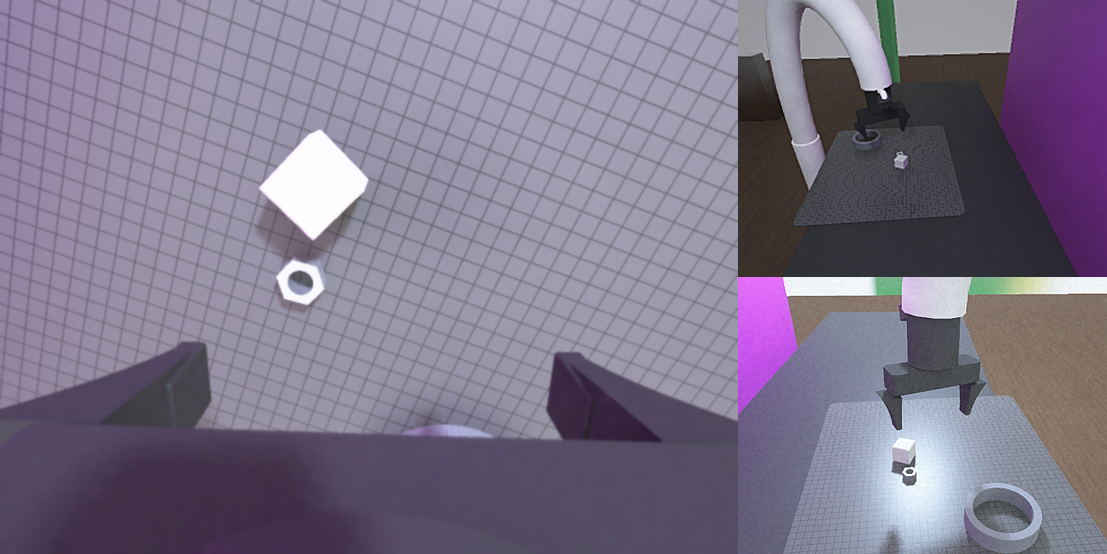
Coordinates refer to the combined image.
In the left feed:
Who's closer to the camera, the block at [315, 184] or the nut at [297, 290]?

block

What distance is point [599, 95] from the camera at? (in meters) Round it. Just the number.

0.19

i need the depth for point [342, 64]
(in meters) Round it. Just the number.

0.19

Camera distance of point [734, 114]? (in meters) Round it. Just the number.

0.19

